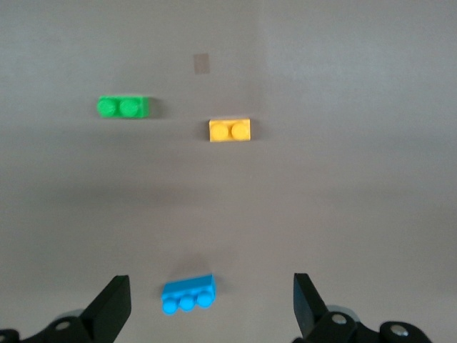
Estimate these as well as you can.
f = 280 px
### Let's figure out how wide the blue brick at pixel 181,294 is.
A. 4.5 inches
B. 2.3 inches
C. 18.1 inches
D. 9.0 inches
B

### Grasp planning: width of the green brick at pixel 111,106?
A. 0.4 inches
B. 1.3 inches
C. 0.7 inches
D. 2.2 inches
B

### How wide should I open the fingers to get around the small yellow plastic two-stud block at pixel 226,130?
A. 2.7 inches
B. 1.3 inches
B

